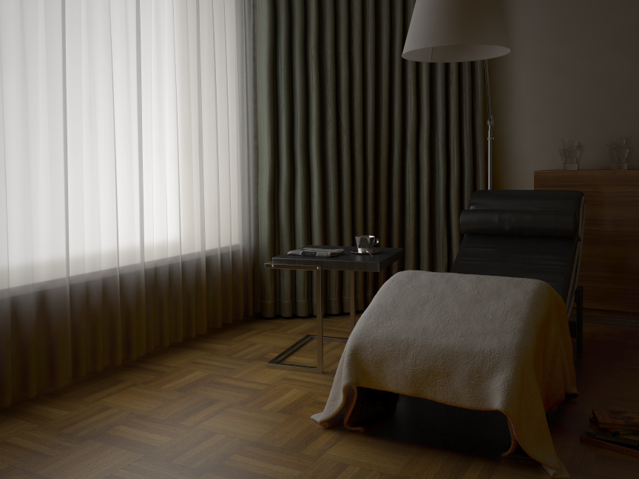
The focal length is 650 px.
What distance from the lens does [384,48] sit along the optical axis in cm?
409

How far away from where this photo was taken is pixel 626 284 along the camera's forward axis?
12.5 feet

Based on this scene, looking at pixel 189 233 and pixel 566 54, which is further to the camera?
pixel 566 54

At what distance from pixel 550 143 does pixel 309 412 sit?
270 cm

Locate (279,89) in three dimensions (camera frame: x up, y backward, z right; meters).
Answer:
(0.91, -3.90, -0.24)

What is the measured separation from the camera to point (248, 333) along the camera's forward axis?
375cm

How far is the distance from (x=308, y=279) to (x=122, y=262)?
1313 mm

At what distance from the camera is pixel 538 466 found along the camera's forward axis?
2110 millimetres

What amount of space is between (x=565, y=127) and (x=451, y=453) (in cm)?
279

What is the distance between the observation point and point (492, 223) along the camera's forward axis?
11.1 feet

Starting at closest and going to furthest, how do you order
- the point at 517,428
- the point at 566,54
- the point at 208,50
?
the point at 517,428, the point at 208,50, the point at 566,54

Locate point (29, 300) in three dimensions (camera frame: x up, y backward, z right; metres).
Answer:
(-0.24, -2.57, -1.15)

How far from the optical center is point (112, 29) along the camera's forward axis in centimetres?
292

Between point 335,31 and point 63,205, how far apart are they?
83.1 inches

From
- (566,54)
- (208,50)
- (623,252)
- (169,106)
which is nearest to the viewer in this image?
(169,106)

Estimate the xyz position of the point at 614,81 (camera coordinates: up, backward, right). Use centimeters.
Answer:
(100, -411, 186)

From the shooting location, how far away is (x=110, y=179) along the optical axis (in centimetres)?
293

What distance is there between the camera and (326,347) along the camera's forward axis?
135 inches

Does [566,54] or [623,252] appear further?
[566,54]

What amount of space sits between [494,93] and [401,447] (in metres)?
2.95

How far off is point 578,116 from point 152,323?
2.95m

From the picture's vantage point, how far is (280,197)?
3989 mm

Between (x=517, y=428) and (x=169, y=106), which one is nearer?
(x=517, y=428)
